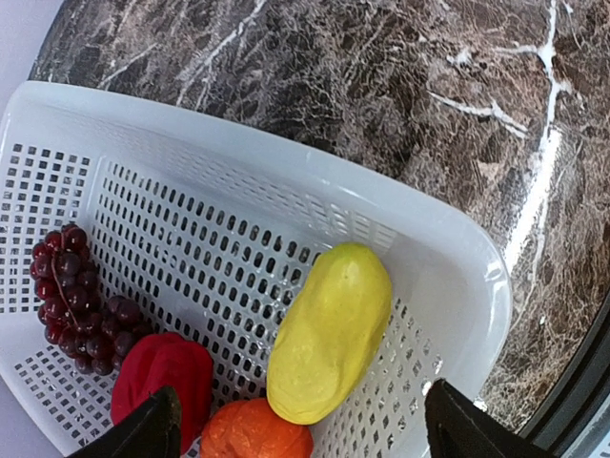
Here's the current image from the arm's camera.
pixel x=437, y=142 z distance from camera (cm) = 18.9
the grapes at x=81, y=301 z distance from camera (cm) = 22.5
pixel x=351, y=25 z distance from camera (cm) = 20.2
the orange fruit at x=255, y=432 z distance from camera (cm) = 17.6
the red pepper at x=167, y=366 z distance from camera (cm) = 19.0
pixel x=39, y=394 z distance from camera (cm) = 19.3
